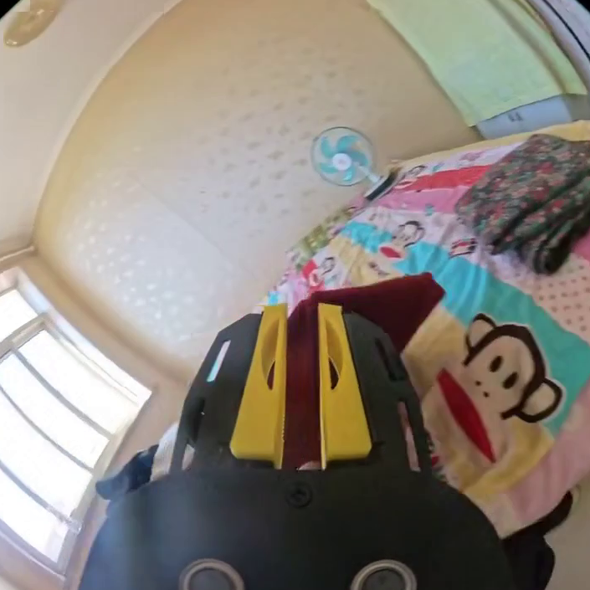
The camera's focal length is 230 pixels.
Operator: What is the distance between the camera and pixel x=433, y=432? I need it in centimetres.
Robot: Maybe 26.5 cm.
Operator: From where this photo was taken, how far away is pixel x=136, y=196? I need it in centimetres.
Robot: I'd estimate 174.6 cm.
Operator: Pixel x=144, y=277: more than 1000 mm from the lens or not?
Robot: yep
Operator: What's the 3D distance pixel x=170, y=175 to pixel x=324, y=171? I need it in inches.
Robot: Just about 50.3 in.
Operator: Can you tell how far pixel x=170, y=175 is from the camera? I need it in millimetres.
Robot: That's 1700 mm.
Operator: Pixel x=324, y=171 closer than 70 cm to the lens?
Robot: nope
